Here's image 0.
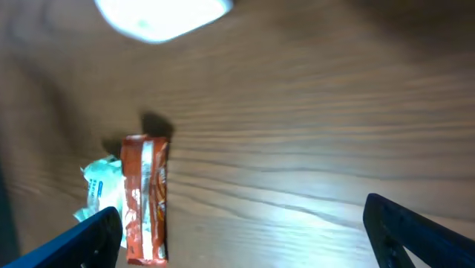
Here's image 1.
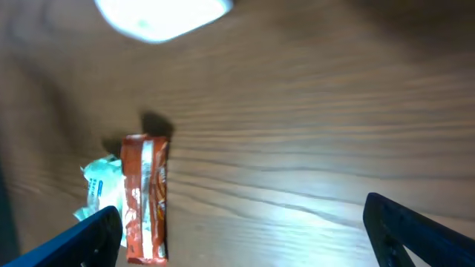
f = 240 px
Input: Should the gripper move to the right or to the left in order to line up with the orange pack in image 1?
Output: Left.
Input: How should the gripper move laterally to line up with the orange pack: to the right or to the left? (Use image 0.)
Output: Left.
